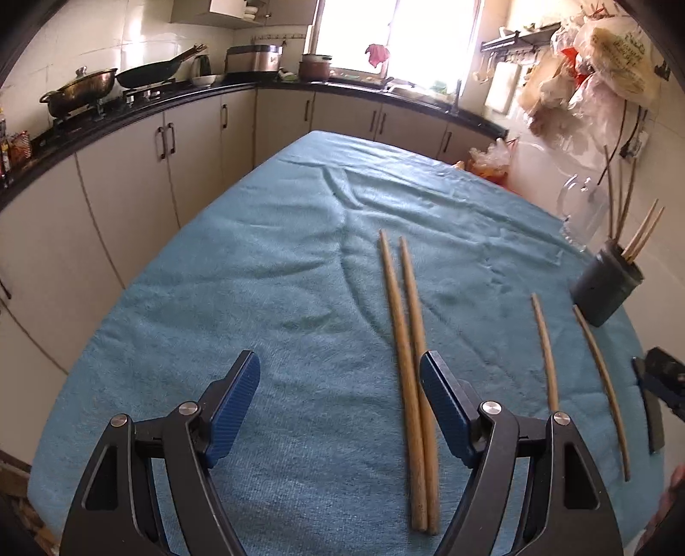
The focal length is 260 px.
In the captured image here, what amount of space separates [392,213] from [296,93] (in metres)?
1.325

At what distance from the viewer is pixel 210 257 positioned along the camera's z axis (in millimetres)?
187

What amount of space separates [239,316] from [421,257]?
16.7 cm

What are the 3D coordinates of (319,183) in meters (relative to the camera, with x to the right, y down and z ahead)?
(-0.026, -0.124, 0.305)

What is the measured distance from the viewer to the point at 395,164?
0.416 metres

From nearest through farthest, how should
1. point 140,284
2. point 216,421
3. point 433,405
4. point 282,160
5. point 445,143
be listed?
point 216,421 < point 433,405 < point 140,284 < point 282,160 < point 445,143

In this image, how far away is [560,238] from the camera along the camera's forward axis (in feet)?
1.279

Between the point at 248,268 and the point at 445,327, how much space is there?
0.153 meters

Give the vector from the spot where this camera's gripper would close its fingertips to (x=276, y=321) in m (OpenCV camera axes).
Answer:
(-0.040, -0.012, 0.030)

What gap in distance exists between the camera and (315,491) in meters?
0.095

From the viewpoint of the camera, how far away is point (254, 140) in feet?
4.504

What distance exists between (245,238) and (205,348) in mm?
107

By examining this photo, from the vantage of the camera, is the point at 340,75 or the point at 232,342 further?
the point at 340,75

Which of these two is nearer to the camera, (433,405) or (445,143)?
(433,405)

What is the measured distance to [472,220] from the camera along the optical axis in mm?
322

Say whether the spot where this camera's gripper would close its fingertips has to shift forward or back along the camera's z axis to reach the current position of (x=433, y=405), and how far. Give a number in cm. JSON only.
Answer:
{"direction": "back", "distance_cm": 3.7}

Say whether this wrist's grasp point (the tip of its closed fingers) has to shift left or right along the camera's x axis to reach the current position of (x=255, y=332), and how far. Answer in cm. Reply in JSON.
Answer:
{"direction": "left", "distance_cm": 5.1}

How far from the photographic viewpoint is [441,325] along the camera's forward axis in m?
0.183

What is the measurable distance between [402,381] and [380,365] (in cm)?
1.7

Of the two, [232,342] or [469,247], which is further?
[469,247]

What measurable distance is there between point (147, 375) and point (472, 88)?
6.714 feet

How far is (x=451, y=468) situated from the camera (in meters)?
0.110

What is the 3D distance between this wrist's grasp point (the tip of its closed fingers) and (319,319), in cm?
4.2

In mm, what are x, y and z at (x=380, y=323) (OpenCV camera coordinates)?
(27, 26, 175)

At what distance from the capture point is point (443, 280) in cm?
22.0

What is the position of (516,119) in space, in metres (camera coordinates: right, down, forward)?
(0.919, -0.866, 0.936)

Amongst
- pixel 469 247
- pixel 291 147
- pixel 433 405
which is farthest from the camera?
pixel 291 147
